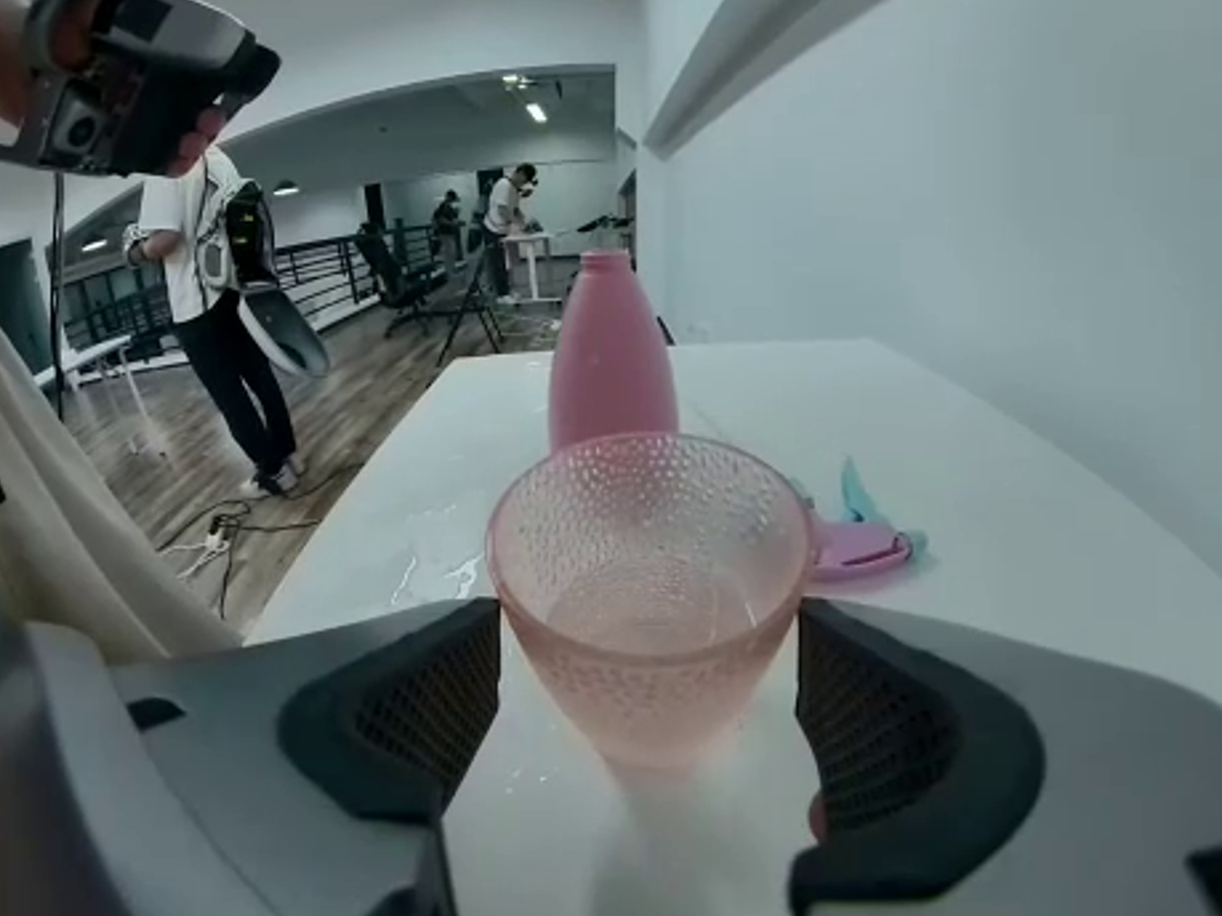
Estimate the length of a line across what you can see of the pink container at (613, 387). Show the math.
Actual span: about 6.0 cm
Edge pixels: (555, 354), (660, 336)
Span in pixels = sqrt((660 - 555)^2 + (354 - 336)^2) = 107 px
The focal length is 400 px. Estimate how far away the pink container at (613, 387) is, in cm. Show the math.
Distance from the camera = focal length * actual span / span in pixels = 400 * 6.0 / 107 = 22.4 cm
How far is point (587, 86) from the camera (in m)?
3.895
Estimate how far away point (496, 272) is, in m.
3.987
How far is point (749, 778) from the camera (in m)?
0.112
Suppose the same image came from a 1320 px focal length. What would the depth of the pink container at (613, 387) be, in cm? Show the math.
Distance from the camera = focal length * actual span / span in pixels = 1320 * 6.0 / 107 = 74.0 cm
